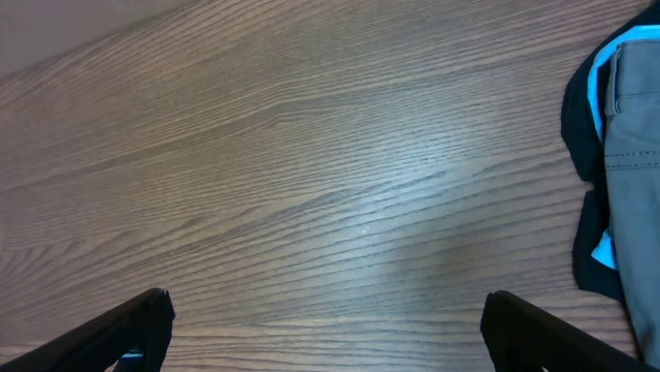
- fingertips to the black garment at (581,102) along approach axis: 7.9 inches
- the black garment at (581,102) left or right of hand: right
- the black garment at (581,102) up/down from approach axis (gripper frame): 0.8 inches up
